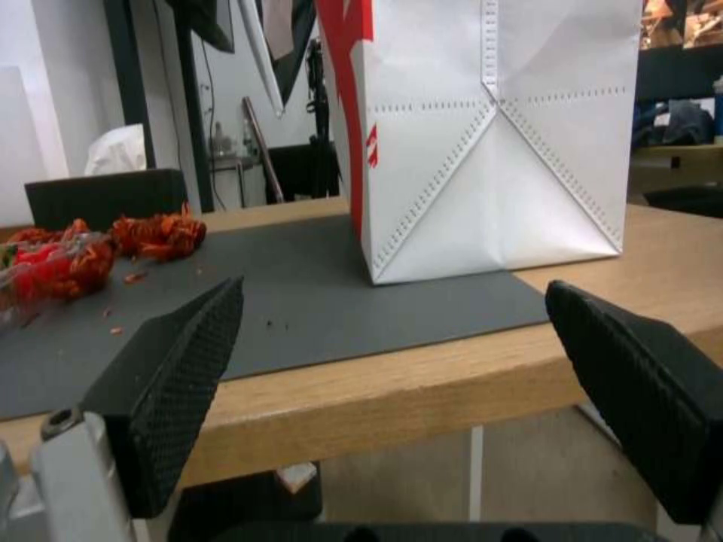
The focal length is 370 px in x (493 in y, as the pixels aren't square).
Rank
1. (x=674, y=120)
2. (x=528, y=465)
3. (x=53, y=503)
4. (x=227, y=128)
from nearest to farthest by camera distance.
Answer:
(x=53, y=503), (x=674, y=120), (x=528, y=465), (x=227, y=128)

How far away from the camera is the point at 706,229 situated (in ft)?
1.067

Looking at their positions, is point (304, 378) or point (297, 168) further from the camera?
point (297, 168)

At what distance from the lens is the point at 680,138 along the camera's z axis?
39.79 inches

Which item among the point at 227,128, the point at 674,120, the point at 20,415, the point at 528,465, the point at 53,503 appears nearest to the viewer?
the point at 53,503

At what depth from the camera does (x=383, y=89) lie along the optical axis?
9.97 inches

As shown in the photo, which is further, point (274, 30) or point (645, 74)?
point (645, 74)

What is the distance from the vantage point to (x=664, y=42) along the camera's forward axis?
1116mm

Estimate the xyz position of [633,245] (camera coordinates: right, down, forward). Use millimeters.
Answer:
(230, -17, 307)

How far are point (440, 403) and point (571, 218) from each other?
0.178 metres

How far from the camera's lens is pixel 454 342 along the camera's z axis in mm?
199

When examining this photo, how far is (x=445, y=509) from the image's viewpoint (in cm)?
110.5

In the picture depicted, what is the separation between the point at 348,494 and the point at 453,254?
106.4 cm

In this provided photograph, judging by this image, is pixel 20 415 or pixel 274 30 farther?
pixel 274 30

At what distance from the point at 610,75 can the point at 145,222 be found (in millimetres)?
543

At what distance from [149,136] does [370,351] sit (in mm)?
924

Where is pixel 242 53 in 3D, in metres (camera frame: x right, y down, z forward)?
(-0.879, -1.206, 2.675)

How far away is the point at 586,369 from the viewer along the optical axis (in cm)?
10.2

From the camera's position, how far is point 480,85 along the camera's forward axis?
0.258 meters

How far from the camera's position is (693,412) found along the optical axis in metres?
0.069

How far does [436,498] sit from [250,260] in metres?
0.990

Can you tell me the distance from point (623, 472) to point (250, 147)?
2.429m

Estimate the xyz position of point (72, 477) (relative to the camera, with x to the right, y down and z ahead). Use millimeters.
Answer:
(-50, 27, 63)
